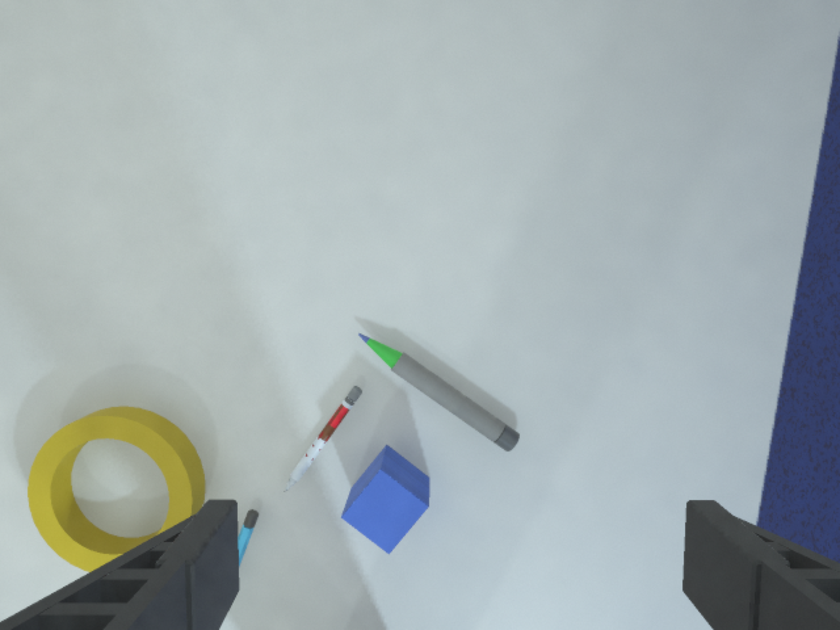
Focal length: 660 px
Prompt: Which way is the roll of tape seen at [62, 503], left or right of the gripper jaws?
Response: Left.

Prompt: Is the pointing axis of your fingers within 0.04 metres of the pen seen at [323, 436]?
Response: No.

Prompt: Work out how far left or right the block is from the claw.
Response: Left 0.025 metres.

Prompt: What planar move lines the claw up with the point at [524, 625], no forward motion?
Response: Right 0.064 metres, down 0.191 metres.

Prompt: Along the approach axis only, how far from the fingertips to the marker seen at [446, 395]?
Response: 0.276 metres.

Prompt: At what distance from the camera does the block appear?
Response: 0.385 metres.

